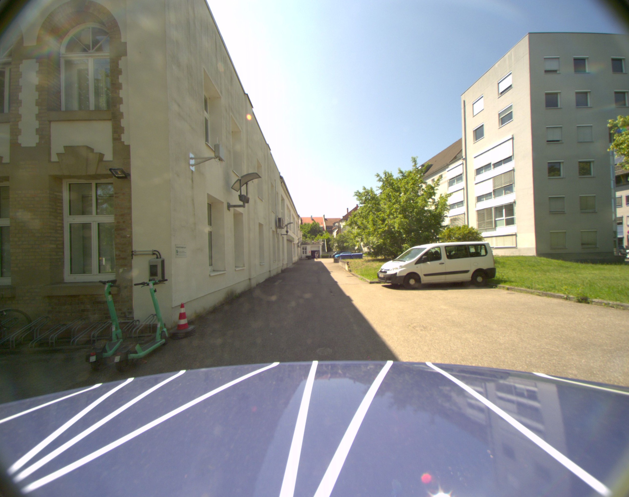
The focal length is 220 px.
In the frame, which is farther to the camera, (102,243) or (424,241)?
(424,241)

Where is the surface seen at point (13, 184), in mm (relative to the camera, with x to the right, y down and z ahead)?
(-6148, -1351, 4501)

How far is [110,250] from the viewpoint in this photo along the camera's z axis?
5.24m

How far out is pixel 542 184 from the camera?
19254 millimetres

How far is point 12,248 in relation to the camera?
14.7ft

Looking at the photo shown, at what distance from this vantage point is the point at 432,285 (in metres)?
9.13

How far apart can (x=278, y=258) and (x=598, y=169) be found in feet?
94.8

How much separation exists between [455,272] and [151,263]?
10191 mm

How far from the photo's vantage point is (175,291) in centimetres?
467

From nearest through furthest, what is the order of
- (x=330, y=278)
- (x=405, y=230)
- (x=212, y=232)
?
(x=212, y=232) < (x=330, y=278) < (x=405, y=230)

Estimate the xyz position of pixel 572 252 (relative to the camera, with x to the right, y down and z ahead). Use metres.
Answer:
(22.35, 0.11, 19.26)

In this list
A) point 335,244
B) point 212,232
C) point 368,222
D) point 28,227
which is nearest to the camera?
point 28,227

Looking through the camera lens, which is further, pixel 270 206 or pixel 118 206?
pixel 270 206

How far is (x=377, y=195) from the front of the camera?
22607mm

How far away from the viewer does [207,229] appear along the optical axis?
7115mm

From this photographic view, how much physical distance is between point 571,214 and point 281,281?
2557 cm

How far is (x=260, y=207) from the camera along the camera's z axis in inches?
488

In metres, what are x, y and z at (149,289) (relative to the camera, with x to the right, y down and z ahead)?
(-2.96, 0.69, 3.93)

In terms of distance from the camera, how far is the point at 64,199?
15.6ft

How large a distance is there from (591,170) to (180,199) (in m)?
31.4

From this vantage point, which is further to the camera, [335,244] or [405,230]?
[335,244]

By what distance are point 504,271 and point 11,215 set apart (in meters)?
18.9

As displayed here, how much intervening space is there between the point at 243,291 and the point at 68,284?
4965 millimetres
